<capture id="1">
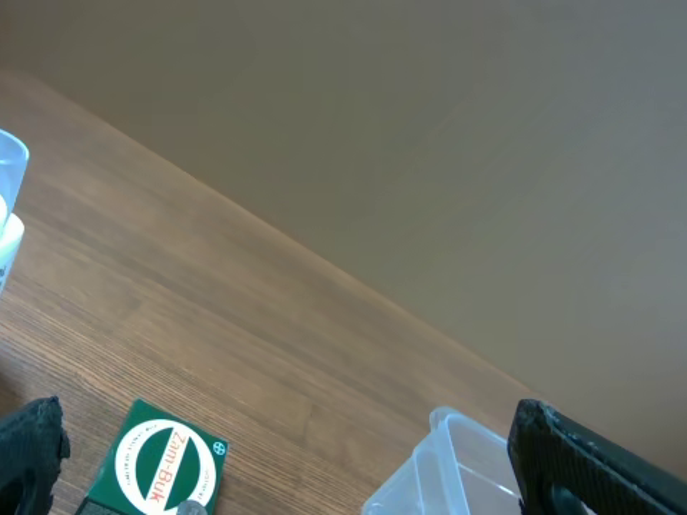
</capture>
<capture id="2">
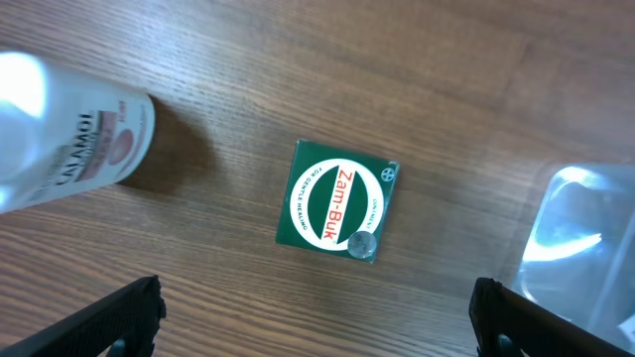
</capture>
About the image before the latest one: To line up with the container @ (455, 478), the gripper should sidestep right.
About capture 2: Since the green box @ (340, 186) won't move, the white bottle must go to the right in the image to meet it.
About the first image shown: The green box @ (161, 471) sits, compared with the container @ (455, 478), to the left in the photo.
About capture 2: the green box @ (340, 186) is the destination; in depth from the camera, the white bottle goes farther
